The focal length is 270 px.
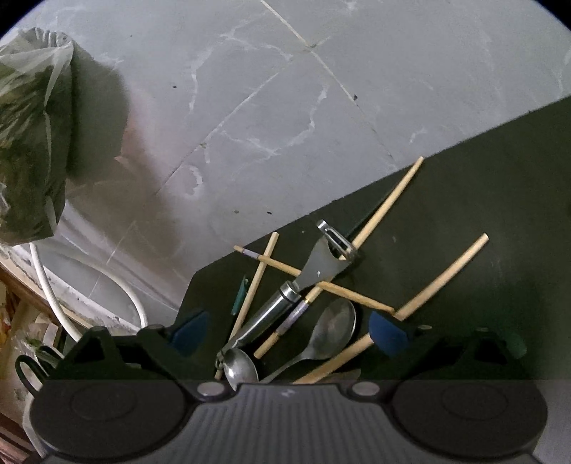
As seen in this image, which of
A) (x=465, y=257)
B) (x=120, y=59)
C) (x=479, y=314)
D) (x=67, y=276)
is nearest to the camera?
(x=479, y=314)

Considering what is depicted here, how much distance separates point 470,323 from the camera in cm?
12.2

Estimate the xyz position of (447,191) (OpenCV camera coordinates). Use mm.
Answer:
(126, -47, 183)

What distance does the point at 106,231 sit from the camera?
1.342 feet

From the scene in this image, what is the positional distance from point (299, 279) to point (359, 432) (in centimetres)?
18.3

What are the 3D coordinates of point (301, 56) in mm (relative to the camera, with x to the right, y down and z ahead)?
(9, -155, 170)

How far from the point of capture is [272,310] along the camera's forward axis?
0.220 m

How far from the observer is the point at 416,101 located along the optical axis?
7.14 inches

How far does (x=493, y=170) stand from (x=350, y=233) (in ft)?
0.461

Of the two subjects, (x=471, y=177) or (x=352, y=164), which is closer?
(x=471, y=177)

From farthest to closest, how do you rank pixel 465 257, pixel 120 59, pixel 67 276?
pixel 67 276 → pixel 120 59 → pixel 465 257

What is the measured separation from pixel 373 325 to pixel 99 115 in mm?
346

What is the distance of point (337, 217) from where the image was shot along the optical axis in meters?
0.263

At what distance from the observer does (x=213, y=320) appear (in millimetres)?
314

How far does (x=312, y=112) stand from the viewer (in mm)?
210

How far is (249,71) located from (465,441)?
0.827 feet

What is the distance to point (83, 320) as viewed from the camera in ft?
1.511

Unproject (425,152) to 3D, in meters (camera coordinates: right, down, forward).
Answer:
(0.129, -0.094, 0.217)

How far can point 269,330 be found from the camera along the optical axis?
0.767 ft

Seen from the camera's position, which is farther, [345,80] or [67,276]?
[67,276]

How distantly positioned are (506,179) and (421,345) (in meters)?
0.163

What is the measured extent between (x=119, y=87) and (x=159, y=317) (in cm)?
55.3
